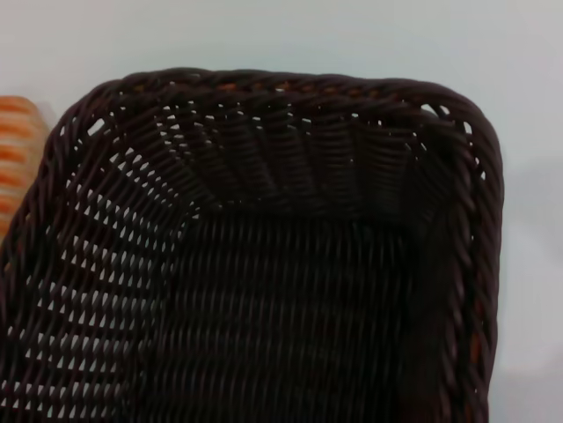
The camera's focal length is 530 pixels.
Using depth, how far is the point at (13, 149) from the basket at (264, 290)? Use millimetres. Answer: Around 184 mm.
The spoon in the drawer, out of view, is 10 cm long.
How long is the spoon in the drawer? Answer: 10 cm
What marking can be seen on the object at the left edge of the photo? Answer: It has orange and cream stripes.
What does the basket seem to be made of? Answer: It seems to be made of wicker or wicker-like strands.
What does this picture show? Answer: A dark woven basket seen from above on a pale surface, with part of an orange-and-cream object at the left edge.
